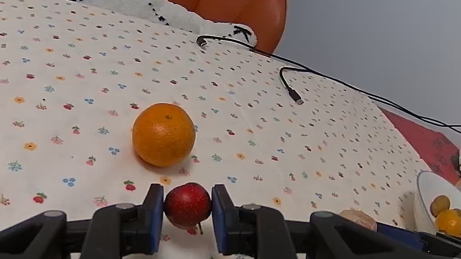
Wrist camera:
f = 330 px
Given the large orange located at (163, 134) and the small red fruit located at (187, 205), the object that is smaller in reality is the small red fruit.
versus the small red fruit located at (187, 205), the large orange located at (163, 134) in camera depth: farther
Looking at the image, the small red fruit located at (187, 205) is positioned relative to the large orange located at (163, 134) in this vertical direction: down.
